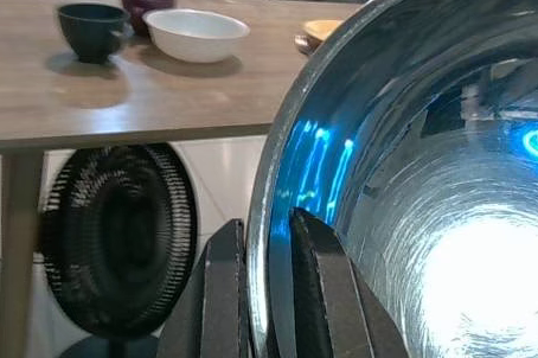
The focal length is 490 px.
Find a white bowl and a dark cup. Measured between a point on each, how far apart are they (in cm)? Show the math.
White bowl: pixel (179, 34), depth ≈ 65.0 cm
Dark cup: pixel (140, 1), depth ≈ 74.5 cm
Gap across the image ≈ 10.4 cm
Depth gap = 74.5 - 65.0 = 9.5 cm
Distance = √(gap across the image² + depth gap²) = √(10.4² + 9.5²) = 14.1 cm
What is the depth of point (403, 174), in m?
0.129
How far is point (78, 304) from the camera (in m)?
0.685
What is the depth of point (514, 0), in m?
0.120
